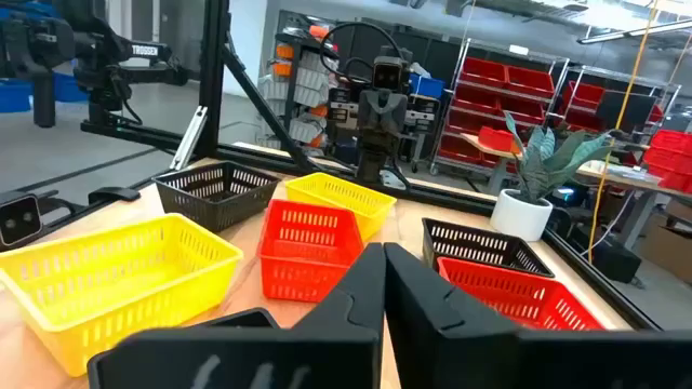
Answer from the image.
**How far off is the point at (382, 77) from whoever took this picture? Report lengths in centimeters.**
57.0 cm

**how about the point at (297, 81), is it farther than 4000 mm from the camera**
nope

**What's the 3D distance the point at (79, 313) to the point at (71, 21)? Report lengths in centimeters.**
61.4 cm

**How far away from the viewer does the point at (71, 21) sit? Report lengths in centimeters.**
63.9 cm

